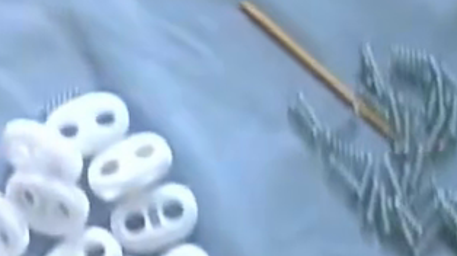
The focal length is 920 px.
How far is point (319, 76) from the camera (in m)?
0.249
